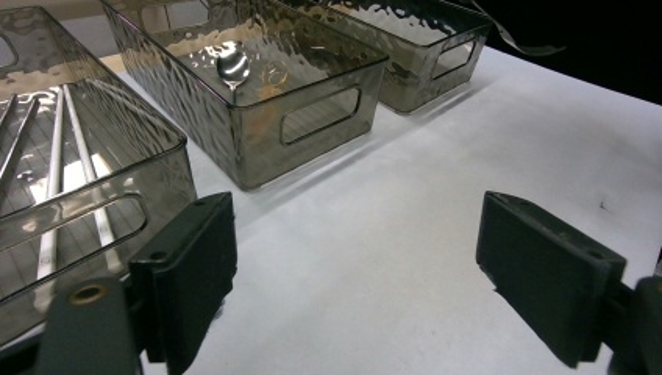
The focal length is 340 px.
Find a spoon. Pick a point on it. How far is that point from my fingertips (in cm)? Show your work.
Where the fingertips would meet: pixel (359, 210), depth ≈ 11.4 cm
Spoon: pixel (233, 67), depth ≈ 37.1 cm
Ahead = object depth − fingertip depth = 37.1 − 11.4 = 25.7 cm
Right of the fingertips ≈ -11.7 cm
Down from the fingertips ≈ -13.9 cm
Distance = √(ahead² + right² + down²) = √(25.7² + (-11.7)² + (-13.9)²) = 31.5 cm
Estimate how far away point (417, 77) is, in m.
0.338
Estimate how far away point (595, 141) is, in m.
0.367
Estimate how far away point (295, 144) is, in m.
0.269
